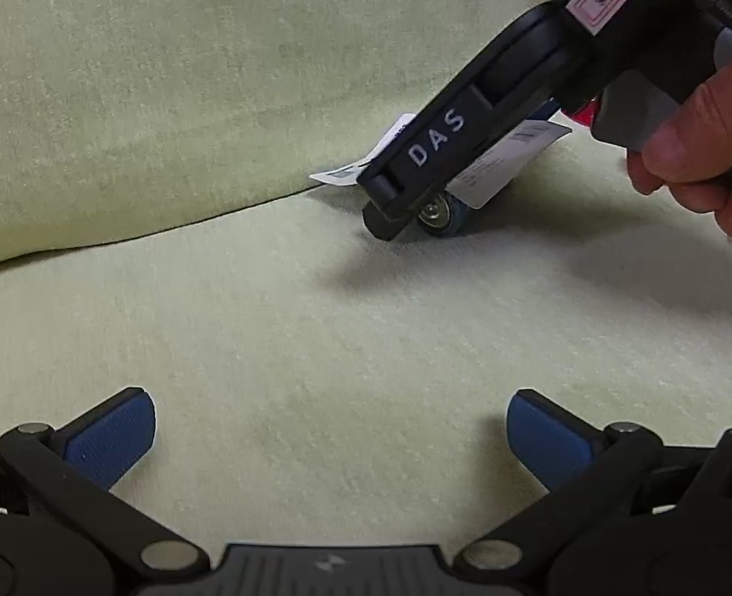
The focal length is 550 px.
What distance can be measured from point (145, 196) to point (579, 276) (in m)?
0.230

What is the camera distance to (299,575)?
60 mm

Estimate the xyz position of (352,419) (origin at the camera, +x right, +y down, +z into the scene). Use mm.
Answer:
(-5, 44, 198)

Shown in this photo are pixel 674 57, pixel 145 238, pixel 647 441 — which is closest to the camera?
pixel 647 441

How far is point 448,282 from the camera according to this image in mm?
246

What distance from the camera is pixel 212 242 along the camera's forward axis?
285 millimetres

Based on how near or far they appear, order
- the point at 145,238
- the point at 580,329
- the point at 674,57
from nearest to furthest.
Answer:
the point at 674,57
the point at 580,329
the point at 145,238

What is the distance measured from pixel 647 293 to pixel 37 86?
31.0 cm

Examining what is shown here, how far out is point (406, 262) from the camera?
259mm

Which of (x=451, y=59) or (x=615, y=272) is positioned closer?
(x=615, y=272)

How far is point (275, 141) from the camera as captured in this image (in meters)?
0.304

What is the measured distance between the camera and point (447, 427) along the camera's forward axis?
0.628ft

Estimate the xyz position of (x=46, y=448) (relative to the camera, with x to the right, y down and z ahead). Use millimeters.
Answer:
(-57, 28, 84)

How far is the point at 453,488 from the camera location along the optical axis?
0.174m

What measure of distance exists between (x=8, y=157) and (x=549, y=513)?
28.7 cm

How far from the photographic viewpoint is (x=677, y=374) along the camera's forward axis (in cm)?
19.5

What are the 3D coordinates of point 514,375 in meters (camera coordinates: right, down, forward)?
(0.057, 0.030, 0.205)

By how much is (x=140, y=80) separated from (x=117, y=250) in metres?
0.097

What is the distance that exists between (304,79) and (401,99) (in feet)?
0.233

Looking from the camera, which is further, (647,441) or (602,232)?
(602,232)

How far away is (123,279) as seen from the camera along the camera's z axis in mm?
267

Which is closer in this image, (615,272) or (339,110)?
(615,272)
